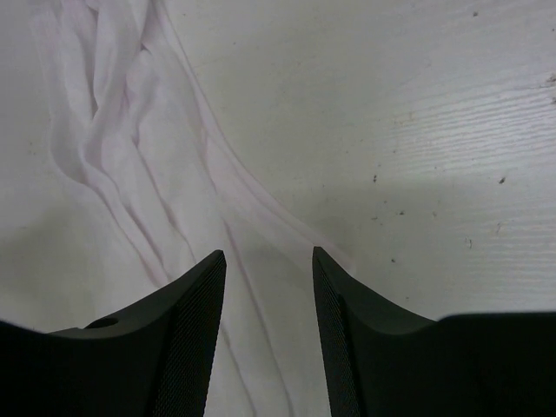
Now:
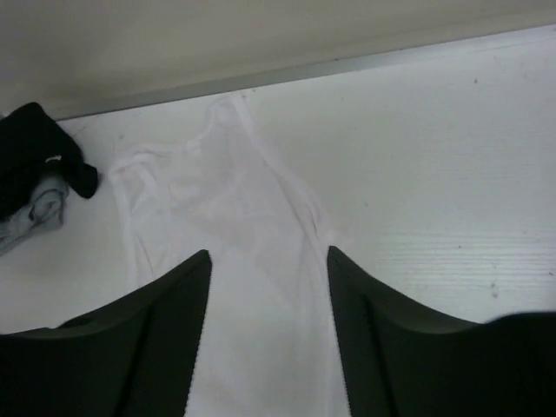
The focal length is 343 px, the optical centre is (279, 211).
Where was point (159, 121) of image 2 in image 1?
out of view
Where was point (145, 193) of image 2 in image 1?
out of view
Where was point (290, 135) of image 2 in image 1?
out of view
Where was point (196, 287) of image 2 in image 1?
on the gripper
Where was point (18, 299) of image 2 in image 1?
out of view
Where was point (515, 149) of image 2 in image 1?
out of view
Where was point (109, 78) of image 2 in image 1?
out of view
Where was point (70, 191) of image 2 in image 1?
out of view
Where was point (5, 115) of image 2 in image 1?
out of view
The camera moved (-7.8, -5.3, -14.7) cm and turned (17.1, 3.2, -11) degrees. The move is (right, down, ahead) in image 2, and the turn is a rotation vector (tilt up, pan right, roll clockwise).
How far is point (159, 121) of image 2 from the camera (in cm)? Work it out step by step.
Same point in image 1: out of view, so can't triangulate
Depth by eye ≈ 48.0 cm
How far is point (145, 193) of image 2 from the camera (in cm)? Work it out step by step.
Same point in image 1: out of view, so can't triangulate
Depth by eye ≈ 45.4 cm
